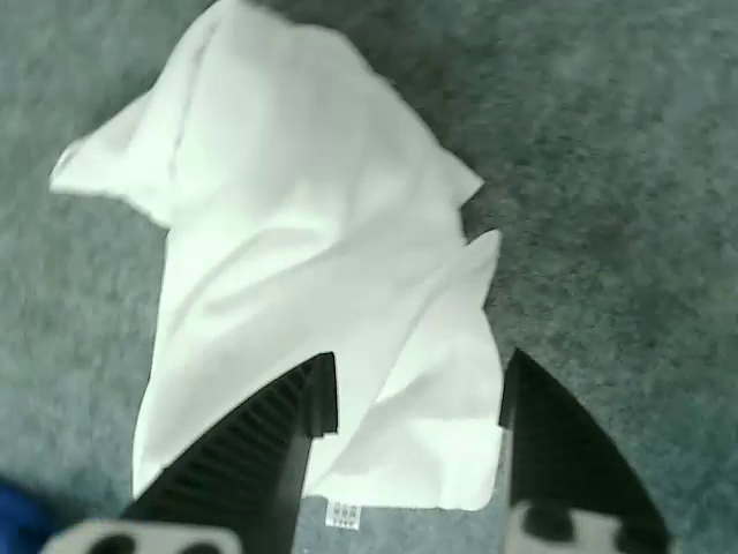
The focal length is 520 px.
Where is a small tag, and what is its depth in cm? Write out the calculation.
Pixel: (344, 516)
Edges: (327, 513), (359, 518)
Size in the image = √((359 - 327)² + (518 - 513)²) = 32 px
Physical size ≈ 1.5 cm
Distance = focal length × physical size / size in the image = 520 × 1.5 / 32 = 24.4 cm
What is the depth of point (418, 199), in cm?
19.4
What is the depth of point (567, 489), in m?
0.083
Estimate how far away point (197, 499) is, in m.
0.083
